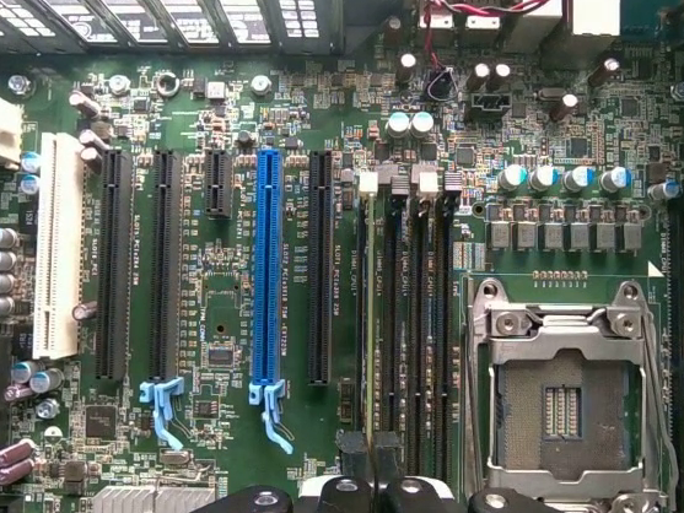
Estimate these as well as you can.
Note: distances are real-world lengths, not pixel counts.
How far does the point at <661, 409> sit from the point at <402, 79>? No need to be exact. Around 0.16 metres.
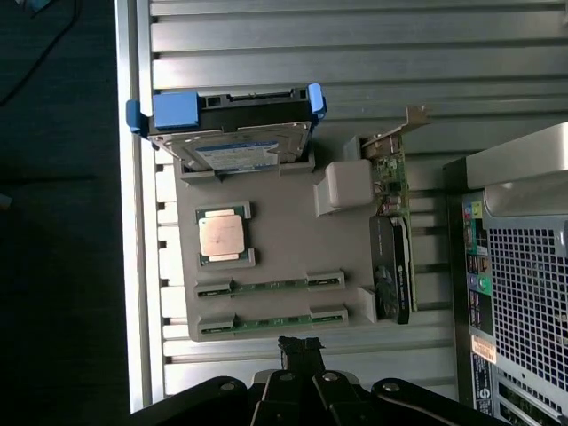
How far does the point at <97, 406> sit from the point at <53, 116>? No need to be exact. Around 1.02 metres.
